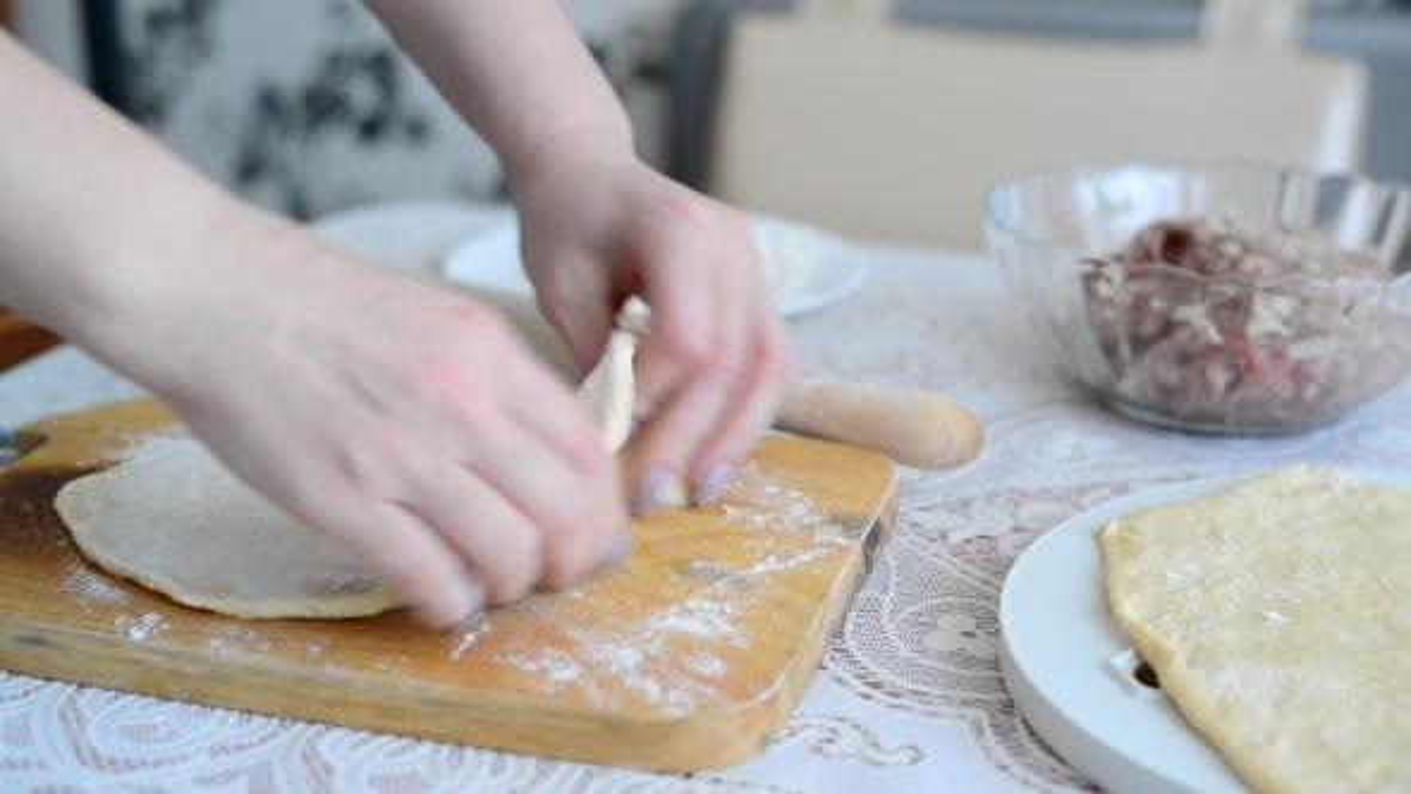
- Hey, which is nearer the camera, the white ceramic plate seen at (780, 245) or the wooden rolling pin seen at (883, 422)?
= wooden rolling pin
- Guess the length of the white ceramic plate seen at (780, 245). I need it in centimeters.
= 22.2
